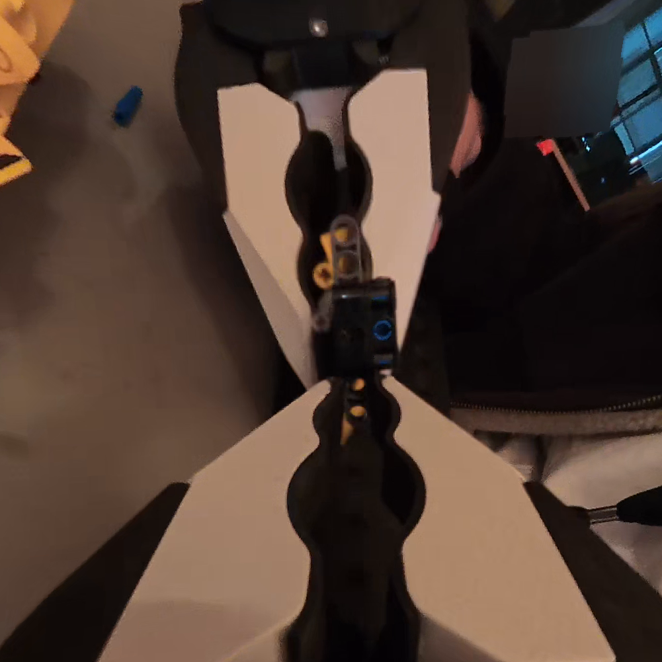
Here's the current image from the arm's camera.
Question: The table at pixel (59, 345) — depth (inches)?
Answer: 6 inches.

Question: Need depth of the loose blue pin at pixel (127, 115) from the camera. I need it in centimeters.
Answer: 23 centimeters.

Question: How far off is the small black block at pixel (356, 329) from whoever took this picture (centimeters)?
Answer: 14 centimeters.

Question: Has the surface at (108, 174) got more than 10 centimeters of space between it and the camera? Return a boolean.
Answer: True

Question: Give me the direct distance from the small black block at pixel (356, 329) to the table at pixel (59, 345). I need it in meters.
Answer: 0.09 meters.

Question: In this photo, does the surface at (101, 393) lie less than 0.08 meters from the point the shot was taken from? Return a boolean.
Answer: False

